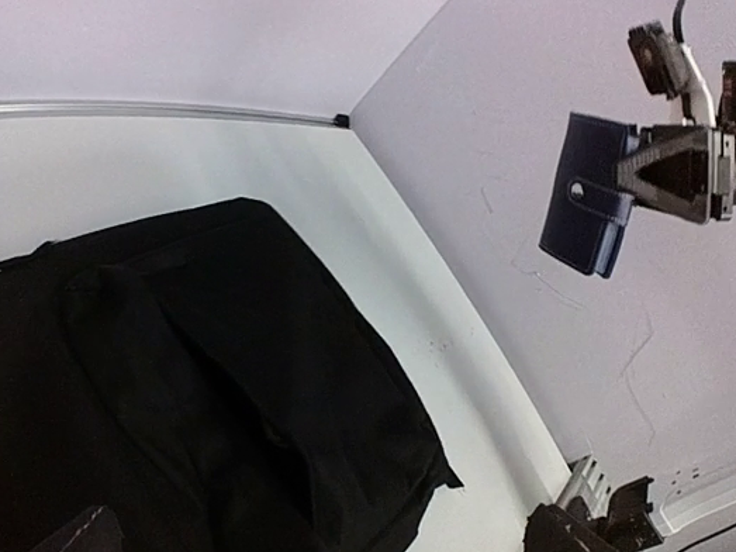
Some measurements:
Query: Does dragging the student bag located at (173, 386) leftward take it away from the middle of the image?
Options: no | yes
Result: yes
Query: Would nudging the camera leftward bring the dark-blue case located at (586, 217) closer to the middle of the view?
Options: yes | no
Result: no
